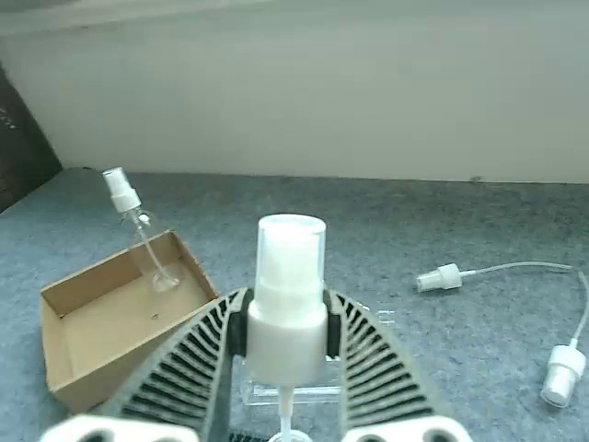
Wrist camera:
Going straight from the box at (68,369) to the surface at (176,389) covers 14.9 inches.
The distance from the camera to the box at (68,369) is 15.4 inches.
Measured from the camera, the surface at (555,250) is 16.4 inches away.
The estimated depth of the surface at (498,195) from the camera is 19.5 inches.
Of the surface at (302,186) and the surface at (176,389), the one nearer the lens is the surface at (176,389).
